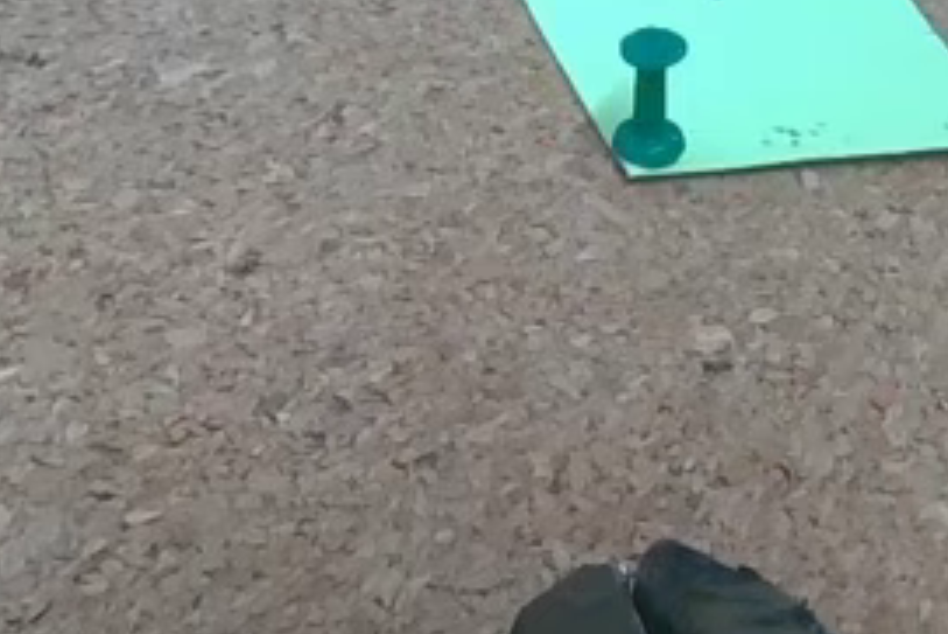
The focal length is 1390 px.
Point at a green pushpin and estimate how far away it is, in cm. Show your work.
Pixel: (652, 103)
Edges: (646, 167), (651, 30)
Size in the image = √((651 − 646)² + (167 − 30)²) = 137 px
Actual size ≈ 1.4 cm
Depth = focal length × actual size / size in the image = 1390 × 1.4 / 137 = 14.2 cm
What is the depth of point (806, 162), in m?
0.150
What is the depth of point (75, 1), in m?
0.145
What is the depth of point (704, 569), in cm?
10.0
